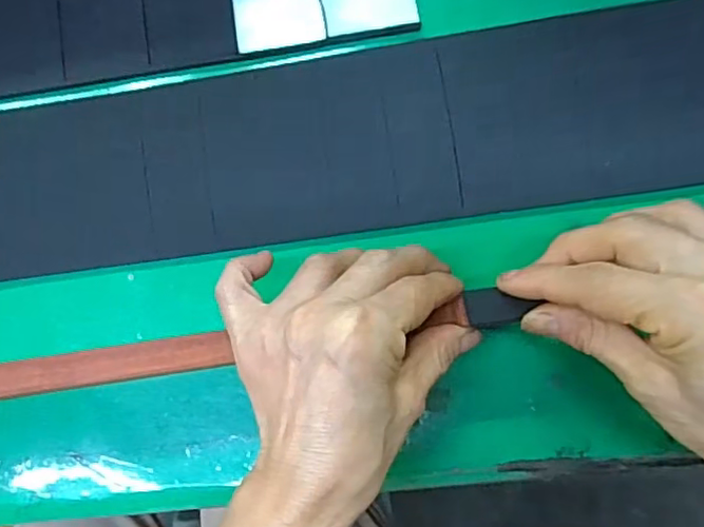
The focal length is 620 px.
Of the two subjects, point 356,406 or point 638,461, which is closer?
point 356,406

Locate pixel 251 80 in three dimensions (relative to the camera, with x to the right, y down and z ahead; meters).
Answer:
(-0.057, -0.099, 0.347)

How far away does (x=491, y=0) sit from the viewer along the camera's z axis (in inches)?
14.35

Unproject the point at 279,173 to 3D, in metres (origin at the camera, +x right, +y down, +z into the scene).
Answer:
(-0.041, -0.047, 0.337)

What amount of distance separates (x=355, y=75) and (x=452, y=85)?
0.166 ft

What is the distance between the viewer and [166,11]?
0.352m

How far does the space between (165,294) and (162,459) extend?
8.7cm

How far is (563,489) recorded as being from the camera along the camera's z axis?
0.979m

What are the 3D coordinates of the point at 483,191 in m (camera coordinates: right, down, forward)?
(0.063, -0.035, 0.338)

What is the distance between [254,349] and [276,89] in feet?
0.531

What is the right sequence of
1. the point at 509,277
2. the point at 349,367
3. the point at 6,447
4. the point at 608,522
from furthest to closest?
the point at 608,522, the point at 6,447, the point at 509,277, the point at 349,367

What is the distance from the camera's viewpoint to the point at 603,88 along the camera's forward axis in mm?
360

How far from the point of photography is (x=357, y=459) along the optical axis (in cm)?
22.5

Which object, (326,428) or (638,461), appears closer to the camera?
(326,428)

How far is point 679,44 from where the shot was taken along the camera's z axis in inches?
14.51

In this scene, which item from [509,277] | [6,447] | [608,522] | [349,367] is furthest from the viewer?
[608,522]

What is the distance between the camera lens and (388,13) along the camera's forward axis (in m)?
0.361

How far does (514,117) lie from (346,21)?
10.3 cm

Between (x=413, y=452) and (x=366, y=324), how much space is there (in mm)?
117

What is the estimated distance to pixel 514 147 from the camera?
344 millimetres

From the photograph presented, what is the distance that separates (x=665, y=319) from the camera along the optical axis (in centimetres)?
22.7

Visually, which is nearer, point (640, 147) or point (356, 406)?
point (356, 406)

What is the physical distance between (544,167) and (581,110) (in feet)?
0.126
